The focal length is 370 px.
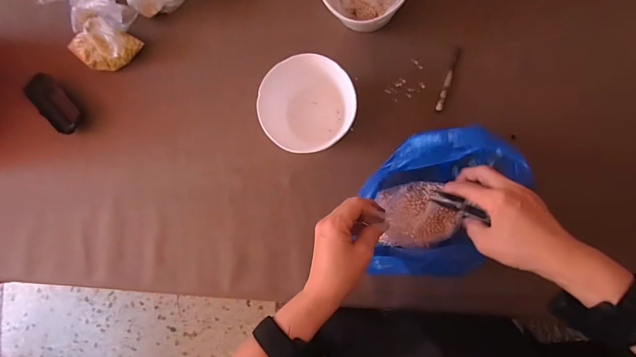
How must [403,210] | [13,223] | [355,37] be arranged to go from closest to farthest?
[403,210] → [355,37] → [13,223]

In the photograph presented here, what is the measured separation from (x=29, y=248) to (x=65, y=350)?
987 mm

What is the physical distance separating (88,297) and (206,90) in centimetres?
117.5

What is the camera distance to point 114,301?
1339mm

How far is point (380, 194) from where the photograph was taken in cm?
48.0

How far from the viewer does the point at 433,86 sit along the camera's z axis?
53.1 cm

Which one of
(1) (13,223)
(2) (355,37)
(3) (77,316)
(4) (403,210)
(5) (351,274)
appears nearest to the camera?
(5) (351,274)

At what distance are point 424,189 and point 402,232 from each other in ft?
0.205

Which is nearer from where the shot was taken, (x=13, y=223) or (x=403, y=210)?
(x=403, y=210)

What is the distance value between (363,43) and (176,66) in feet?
0.972

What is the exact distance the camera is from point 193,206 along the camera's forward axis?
56.9cm

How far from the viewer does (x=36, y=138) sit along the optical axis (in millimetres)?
609

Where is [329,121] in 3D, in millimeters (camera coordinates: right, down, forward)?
(17, -84, 545)

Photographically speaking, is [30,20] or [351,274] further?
[30,20]

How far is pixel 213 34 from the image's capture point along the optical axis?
0.577 m

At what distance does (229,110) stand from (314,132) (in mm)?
138

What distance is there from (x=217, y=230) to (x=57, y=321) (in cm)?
124.0

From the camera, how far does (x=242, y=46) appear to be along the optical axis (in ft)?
1.880

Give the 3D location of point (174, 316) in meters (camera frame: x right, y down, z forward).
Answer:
(-0.495, 0.479, 1.277)

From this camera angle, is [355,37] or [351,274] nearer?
[351,274]

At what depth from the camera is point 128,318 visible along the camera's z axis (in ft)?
4.310

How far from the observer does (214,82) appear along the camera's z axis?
573 mm

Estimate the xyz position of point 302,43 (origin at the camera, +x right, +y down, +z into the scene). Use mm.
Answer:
(-23, -206, 563)
